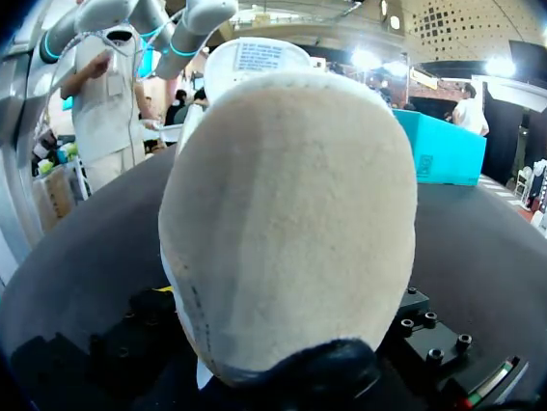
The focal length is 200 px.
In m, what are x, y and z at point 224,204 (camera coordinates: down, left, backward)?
(0.000, 0.011, -0.044)

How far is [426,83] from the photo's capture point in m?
3.528

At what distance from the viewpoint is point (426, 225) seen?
0.661ft

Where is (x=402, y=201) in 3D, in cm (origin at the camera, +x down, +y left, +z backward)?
(-0.1, -3.4, -4.6)

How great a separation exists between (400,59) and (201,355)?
661.2cm

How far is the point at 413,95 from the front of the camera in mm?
3890

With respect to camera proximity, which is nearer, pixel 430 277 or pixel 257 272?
pixel 257 272

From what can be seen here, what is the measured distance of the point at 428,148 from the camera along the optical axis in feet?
0.994

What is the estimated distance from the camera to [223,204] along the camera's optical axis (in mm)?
44

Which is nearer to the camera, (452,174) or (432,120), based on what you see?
(432,120)

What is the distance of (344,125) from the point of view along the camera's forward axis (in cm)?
4.1

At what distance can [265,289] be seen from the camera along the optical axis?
4.1 cm

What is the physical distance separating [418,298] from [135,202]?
346 mm

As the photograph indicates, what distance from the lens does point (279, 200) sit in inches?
1.65

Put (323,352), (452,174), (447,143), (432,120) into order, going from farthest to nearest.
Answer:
(452,174) → (447,143) → (432,120) → (323,352)

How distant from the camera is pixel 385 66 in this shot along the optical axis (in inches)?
162.15

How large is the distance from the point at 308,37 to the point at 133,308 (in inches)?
266.79

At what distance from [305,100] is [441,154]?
444 millimetres

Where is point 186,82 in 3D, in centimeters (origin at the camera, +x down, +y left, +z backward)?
(-280.3, 200.9, -372.3)

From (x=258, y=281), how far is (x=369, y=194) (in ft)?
0.103

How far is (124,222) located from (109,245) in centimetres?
5.0

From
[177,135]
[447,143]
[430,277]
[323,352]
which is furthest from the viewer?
[177,135]

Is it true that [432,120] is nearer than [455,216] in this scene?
No
